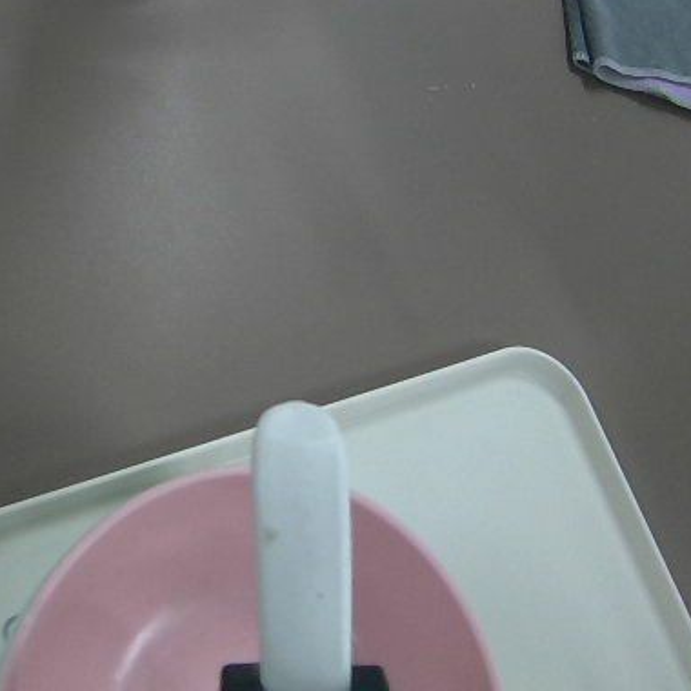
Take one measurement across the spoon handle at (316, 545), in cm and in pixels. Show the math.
Actual span ≈ 1.6 cm
Opposite edges: (256, 549), (351, 544)
Span in pixels = √((351 - 256)² + (549 - 544)²) = 95 px
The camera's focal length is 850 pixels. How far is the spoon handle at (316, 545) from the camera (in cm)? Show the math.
Distance = focal length × actual span / span in pixels = 850 × 1.6 / 95 = 14.3 cm
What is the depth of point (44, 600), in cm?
21.5
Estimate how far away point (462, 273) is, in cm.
42.8
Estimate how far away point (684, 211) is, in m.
0.498
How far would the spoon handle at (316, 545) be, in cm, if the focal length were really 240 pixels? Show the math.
Distance = focal length × actual span / span in pixels = 240 × 1.6 / 95 = 4.0 cm
